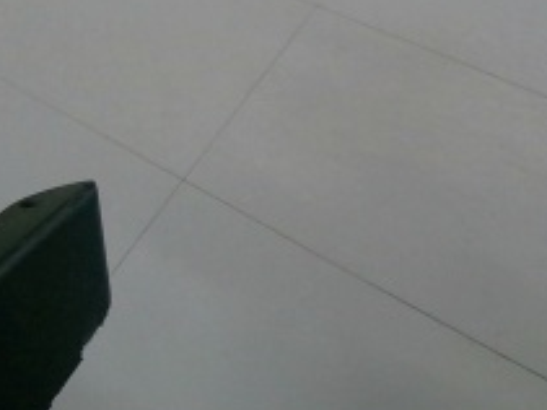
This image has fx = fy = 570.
Prompt: Could you check which is nearer to the camera, the surface at (68, 180) or the surface at (29, 227)? Answer in JSON.
Response: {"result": "surface at (29, 227)"}

Prompt: Please determine how far apart the surface at (335, 151) and the surface at (302, 271) are. (in cm) Answer in JSON.
Response: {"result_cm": 4.6}

Prompt: How far does the camera sit from the surface at (169, 125) in cm? Answer in JSON.
Response: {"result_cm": 22.0}

Prompt: What distance is there between the surface at (169, 125) and the surface at (180, 390) in cm? Answer in JSON.
Response: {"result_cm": 9.7}

Prompt: How far does the surface at (208, 227) lie from the point of view of this shot in cm? Answer in JSON.
Response: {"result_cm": 20.0}

Prompt: From where this photo was taken, how far away is the surface at (335, 151) in cm? Answer in JSON.
Response: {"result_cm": 20.4}

